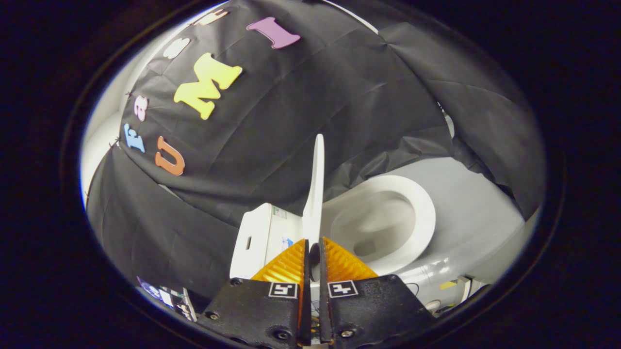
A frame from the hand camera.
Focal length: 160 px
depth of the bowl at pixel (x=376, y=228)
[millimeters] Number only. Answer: 609
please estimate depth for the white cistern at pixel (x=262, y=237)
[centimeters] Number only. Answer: 46.8
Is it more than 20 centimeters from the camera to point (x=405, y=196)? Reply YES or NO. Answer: YES.
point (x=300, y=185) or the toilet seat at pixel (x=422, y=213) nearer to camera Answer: toilet seat at pixel (x=422, y=213)
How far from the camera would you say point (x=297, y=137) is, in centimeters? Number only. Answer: 94.8
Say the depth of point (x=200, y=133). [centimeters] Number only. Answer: 76.2
